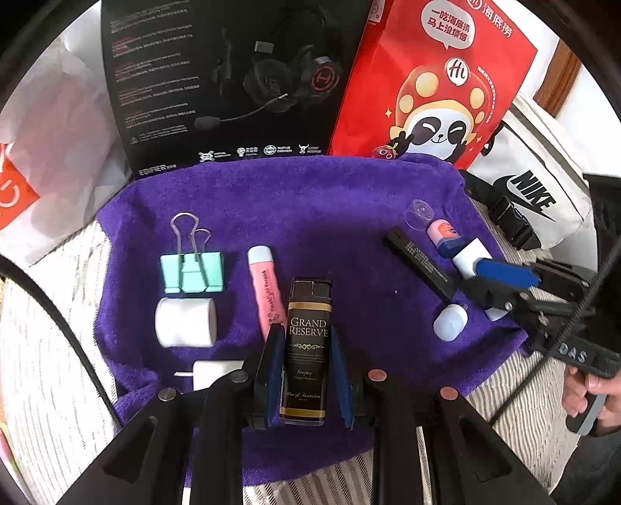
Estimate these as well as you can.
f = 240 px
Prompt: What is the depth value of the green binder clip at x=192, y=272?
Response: 5.6 in

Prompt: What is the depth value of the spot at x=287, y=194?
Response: 7.7 in

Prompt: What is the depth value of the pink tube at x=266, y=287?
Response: 5.9 in

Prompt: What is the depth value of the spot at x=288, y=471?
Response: 4.0 in

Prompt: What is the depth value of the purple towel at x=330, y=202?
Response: 8.2 in

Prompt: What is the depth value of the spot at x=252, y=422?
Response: 2.6 in

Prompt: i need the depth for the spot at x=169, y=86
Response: 4.7 in

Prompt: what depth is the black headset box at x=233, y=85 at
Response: 5.6 in

